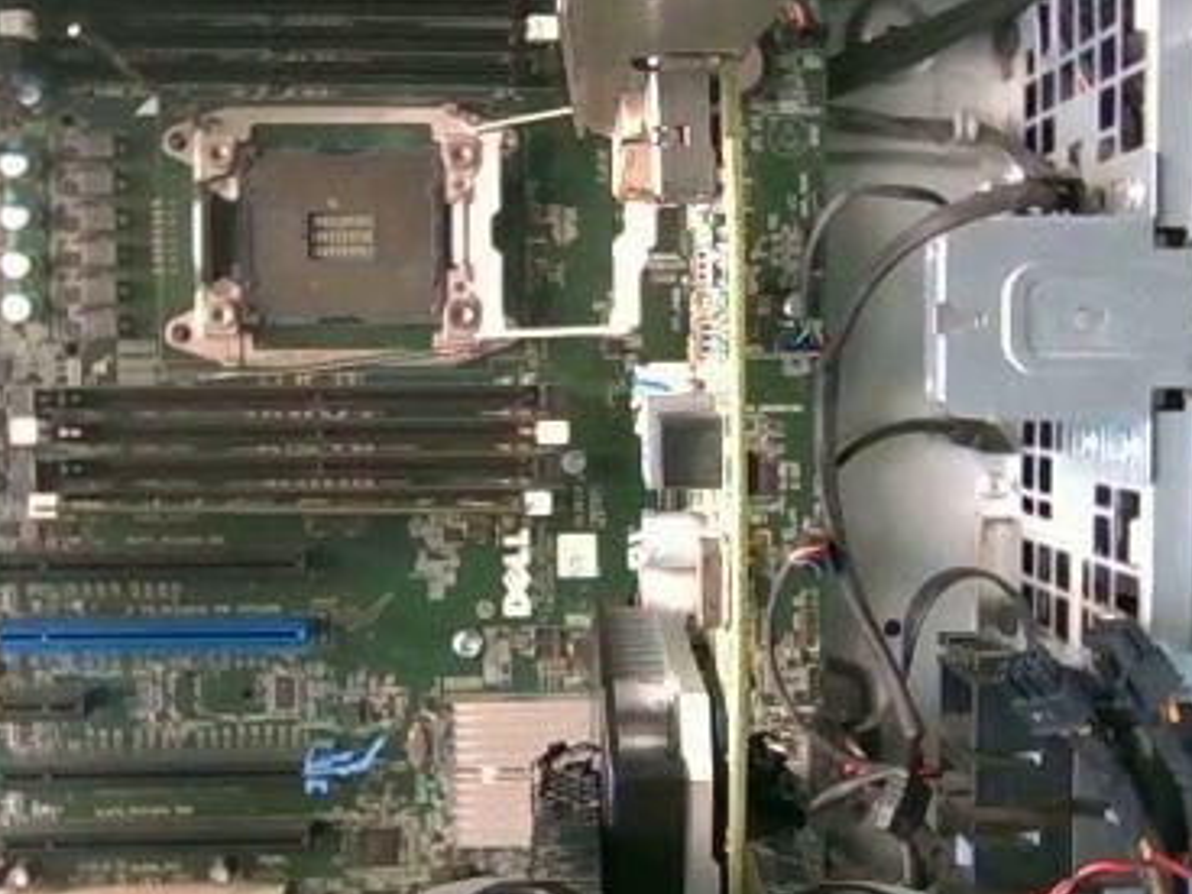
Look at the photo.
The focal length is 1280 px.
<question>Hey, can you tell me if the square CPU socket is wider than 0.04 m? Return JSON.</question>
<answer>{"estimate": true}</answer>
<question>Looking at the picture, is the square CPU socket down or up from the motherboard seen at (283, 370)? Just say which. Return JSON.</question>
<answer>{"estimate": "up"}</answer>
